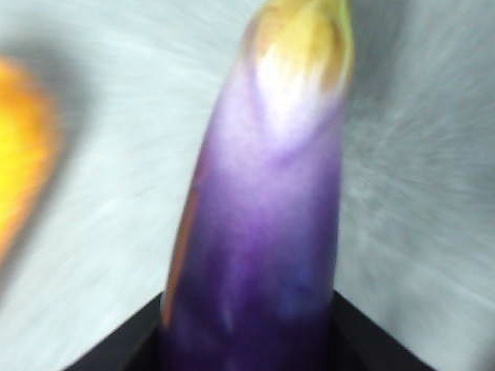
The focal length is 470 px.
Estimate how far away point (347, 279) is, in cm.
15.1
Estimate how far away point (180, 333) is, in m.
0.082
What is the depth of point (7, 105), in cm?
13.4
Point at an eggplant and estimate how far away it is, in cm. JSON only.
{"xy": [256, 257], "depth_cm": 8.0}
